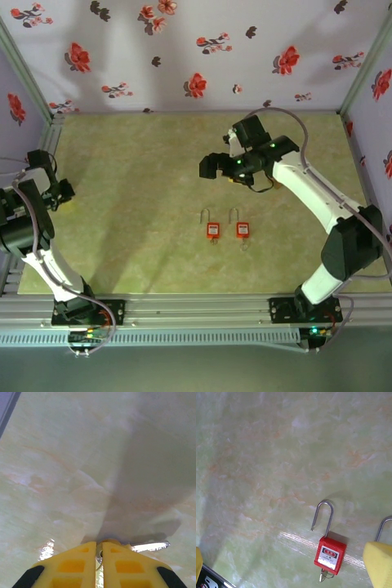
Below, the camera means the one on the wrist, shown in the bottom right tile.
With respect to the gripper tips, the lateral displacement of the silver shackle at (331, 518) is 8.1 centimetres right.
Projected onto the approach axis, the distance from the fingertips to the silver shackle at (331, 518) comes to 14.3 centimetres.
